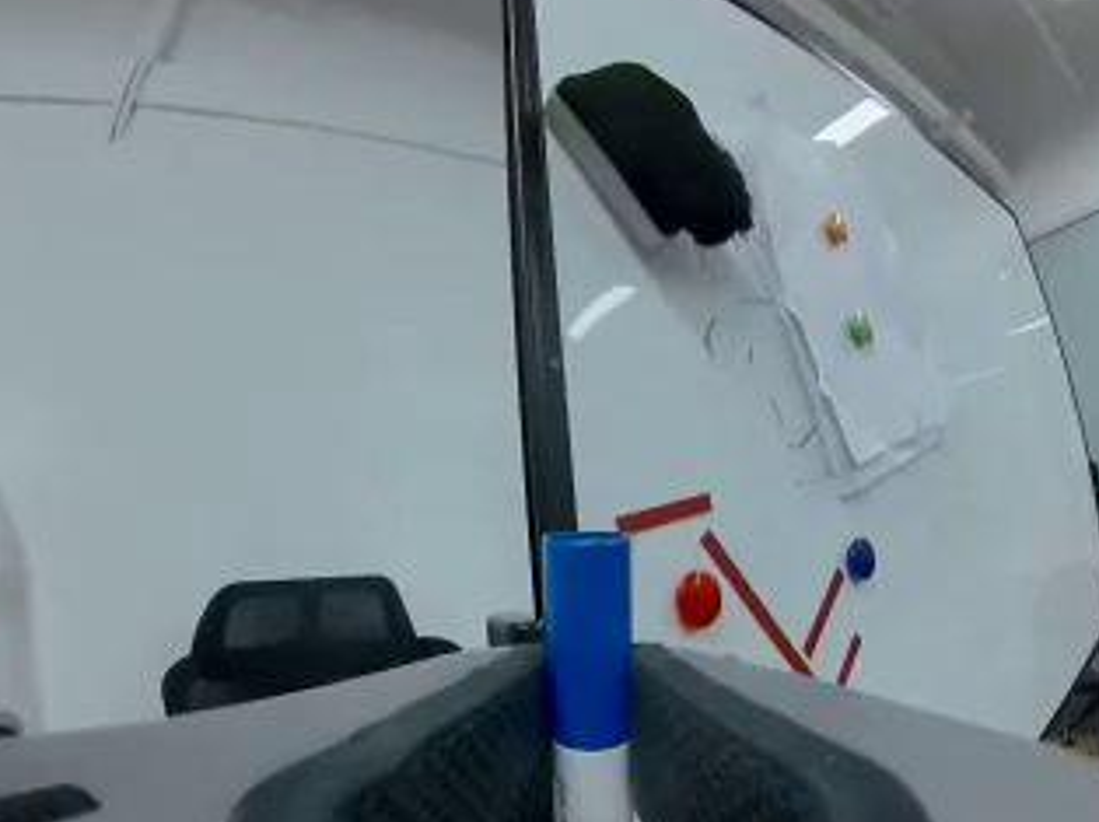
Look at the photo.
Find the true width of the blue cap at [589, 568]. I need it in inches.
0.7 in

